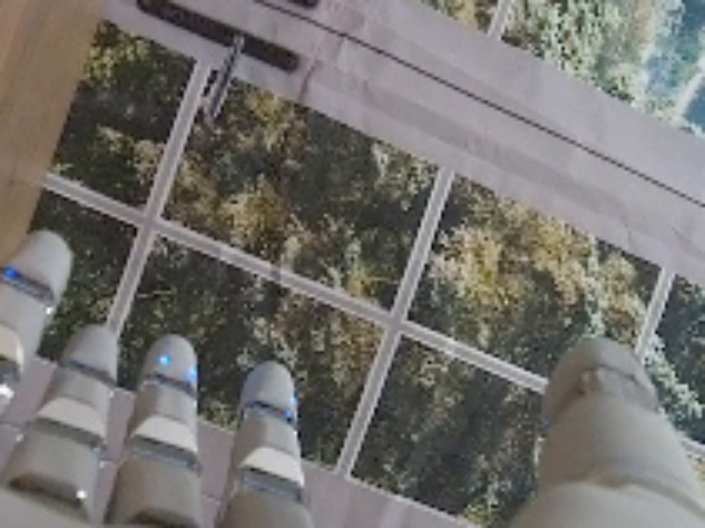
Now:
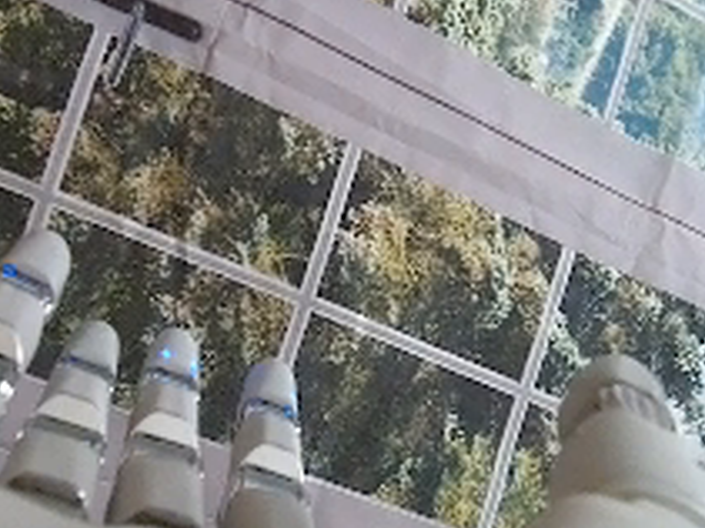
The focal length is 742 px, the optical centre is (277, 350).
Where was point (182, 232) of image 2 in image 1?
[276, 257]
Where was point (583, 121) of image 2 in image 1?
[685, 141]
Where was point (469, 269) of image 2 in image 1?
[562, 292]
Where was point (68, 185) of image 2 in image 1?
[169, 212]
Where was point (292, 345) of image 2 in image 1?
[381, 368]
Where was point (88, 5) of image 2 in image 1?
[190, 39]
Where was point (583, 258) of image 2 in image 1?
[682, 282]
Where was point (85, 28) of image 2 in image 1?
[187, 62]
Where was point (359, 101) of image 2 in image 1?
[451, 126]
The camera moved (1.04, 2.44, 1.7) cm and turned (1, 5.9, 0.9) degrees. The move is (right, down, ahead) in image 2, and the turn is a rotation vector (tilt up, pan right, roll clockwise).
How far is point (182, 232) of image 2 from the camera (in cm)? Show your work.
In image 1: (276, 257)
Lens distortion: small, but non-square pixels can throw off triangulation
Estimated depth ≈ 53.8 cm
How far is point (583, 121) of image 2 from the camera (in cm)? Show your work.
In image 1: (685, 141)
Lens distortion: small, but non-square pixels can throw off triangulation
Estimated depth ≈ 60.5 cm
